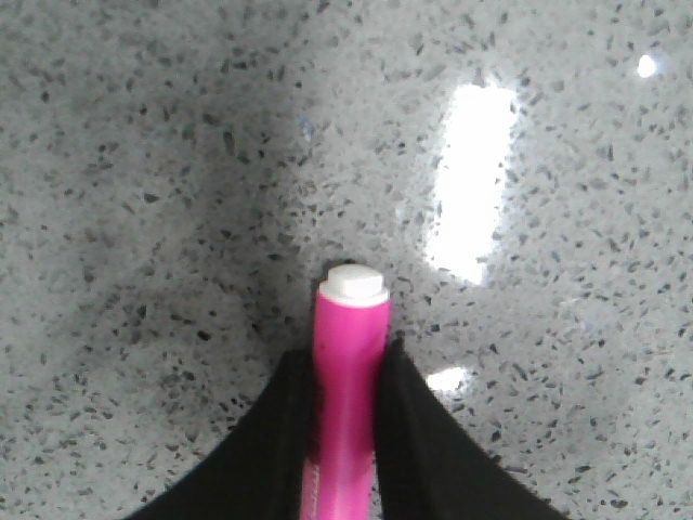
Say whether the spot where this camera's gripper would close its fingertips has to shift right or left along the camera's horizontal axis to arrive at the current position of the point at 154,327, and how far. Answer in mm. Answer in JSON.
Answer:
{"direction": "left", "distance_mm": 43}

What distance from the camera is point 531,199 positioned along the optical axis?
4.40 inches

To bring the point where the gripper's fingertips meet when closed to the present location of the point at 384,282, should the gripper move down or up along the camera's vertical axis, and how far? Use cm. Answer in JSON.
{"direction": "up", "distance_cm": 2.3}

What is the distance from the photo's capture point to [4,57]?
0.11m

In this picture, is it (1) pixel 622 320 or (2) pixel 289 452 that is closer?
(2) pixel 289 452

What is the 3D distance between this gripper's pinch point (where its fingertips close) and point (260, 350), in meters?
0.02

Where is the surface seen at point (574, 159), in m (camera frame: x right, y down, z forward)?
(0.046, -0.016, 0.110)

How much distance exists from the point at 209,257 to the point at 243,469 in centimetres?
5.6

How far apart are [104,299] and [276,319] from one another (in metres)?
0.04

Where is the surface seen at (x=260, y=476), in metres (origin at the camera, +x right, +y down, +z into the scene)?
(-0.011, 0.030, 0.069)

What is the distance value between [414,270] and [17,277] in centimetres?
8.7

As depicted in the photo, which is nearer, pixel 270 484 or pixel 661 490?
pixel 270 484

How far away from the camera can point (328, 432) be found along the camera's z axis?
0.10 m

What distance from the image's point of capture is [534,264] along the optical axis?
115 mm

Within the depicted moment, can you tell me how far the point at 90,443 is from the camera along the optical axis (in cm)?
12.5

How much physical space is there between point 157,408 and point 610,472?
0.11 m

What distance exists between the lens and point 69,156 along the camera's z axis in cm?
11.1

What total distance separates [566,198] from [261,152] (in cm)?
6.4

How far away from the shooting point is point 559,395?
0.12m

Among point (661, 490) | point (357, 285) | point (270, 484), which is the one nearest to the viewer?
point (270, 484)

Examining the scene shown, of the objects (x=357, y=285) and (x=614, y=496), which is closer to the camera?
(x=357, y=285)

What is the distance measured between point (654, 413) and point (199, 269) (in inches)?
4.27

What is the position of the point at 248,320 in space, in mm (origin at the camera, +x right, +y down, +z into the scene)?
(-22, 18, 119)

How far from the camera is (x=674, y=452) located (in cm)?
12.6

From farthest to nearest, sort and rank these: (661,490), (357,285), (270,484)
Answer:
1. (661,490)
2. (357,285)
3. (270,484)

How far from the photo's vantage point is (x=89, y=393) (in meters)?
0.12

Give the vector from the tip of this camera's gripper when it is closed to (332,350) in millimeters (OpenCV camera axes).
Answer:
(-2, -12, -15)
